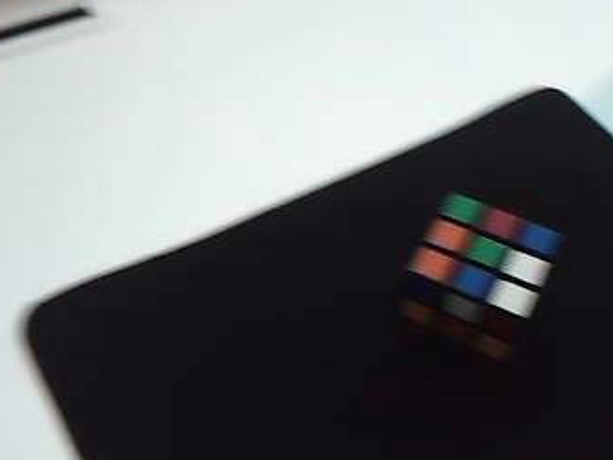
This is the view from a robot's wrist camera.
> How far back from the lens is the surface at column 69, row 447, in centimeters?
Depth: 39.5 cm.
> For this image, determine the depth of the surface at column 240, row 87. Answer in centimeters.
Close to 54.6 cm.
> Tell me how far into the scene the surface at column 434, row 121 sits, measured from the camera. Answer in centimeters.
Roughly 53.1 cm from the viewpoint.
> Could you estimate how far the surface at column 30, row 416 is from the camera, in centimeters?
Somewhere near 40.4 cm.
